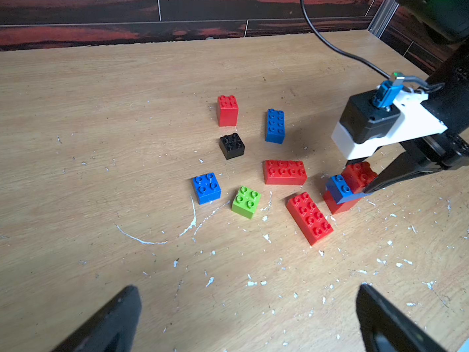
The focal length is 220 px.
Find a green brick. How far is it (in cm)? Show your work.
Location: (247, 197)
Opposite edges: (240, 214), (251, 190)
Size in the image = √((251 − 240)² + (214 − 190)²) = 26 px
Real size ≈ 3.4 cm
Distance = focal length × real size / size in the image = 220 × 3.4 / 26 = 28.8 cm
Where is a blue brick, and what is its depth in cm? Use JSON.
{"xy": [276, 130], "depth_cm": 39.1}
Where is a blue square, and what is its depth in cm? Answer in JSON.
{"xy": [337, 187], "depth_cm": 29.4}
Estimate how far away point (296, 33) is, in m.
0.679
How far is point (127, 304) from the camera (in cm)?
8.7
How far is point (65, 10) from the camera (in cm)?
43.0
